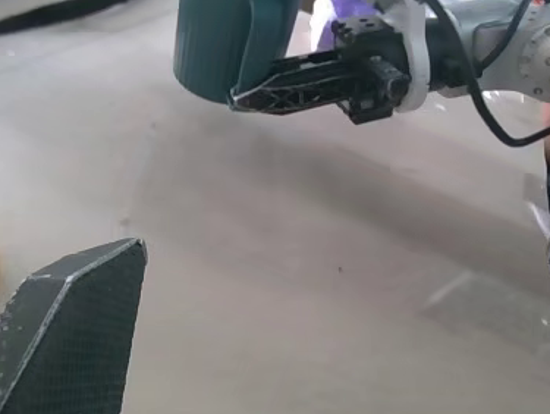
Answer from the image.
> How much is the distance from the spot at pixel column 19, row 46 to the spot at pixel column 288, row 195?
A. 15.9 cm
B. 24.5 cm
B. 24.5 cm
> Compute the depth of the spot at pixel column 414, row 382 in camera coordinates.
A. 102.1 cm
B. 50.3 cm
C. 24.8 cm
C. 24.8 cm
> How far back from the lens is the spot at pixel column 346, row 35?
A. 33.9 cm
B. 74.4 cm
A. 33.9 cm
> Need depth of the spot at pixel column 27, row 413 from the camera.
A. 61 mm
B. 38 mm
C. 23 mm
A. 61 mm
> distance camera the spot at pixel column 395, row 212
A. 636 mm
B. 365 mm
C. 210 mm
B. 365 mm
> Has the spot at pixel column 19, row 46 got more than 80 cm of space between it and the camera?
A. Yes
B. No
B. No
